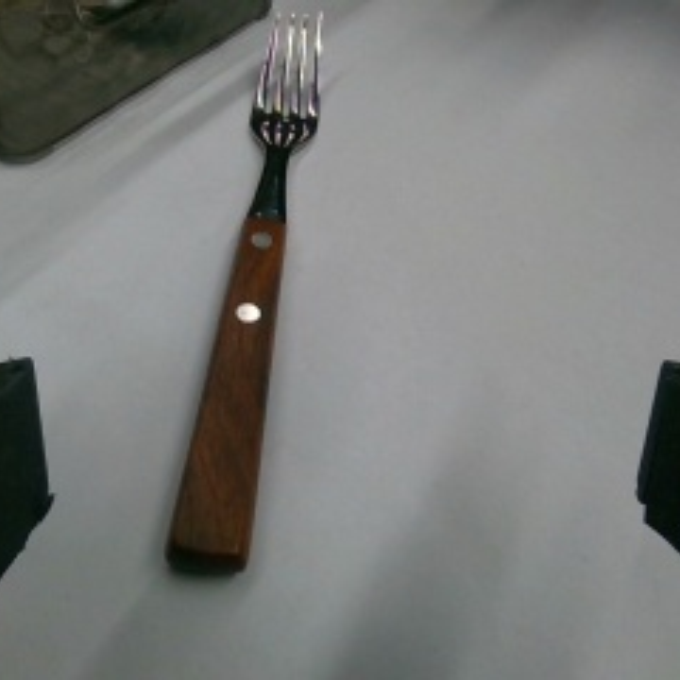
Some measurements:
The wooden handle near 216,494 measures 1.4cm across.
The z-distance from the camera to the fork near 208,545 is 12.1cm.
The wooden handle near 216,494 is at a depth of 12.8cm.
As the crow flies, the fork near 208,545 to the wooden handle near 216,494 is 1.1cm.
